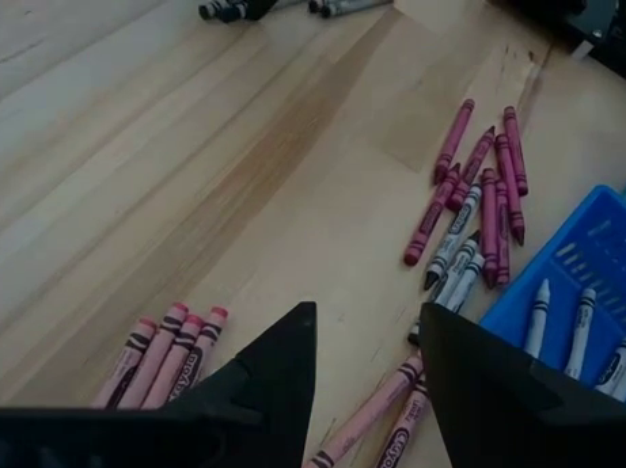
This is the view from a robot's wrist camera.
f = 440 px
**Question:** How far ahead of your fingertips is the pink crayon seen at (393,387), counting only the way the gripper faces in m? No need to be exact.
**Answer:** about 0.08 m

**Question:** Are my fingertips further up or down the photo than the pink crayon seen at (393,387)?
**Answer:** up

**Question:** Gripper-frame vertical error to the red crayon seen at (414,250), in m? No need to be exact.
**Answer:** down by 0.03 m

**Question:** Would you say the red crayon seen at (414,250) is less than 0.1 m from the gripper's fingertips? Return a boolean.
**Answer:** false

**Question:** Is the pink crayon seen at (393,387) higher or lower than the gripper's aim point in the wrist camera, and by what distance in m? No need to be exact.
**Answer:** down by 0.08 m

